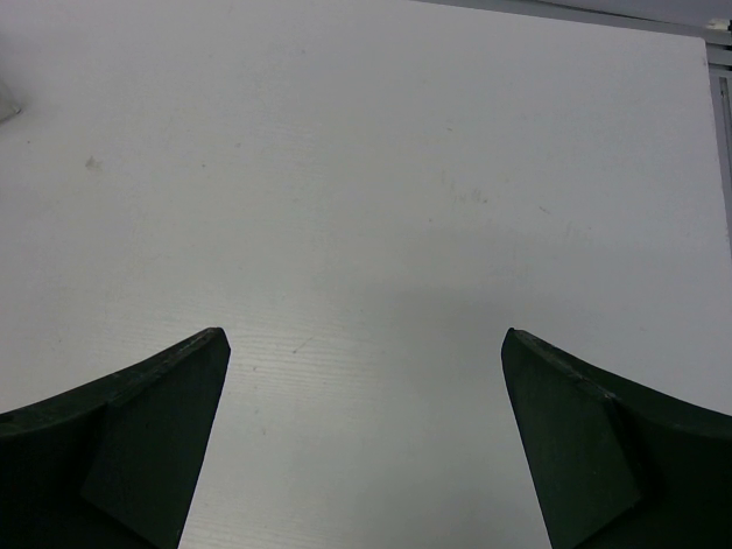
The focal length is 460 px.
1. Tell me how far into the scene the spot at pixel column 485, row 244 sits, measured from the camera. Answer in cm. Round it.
~42 centimeters
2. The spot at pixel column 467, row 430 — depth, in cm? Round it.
~37 centimeters
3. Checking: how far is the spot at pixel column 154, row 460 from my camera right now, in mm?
~101 millimeters
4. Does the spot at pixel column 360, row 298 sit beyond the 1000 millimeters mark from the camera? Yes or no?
no
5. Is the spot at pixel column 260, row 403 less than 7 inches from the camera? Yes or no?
no
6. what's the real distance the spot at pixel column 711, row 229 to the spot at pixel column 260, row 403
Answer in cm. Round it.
~44 centimeters
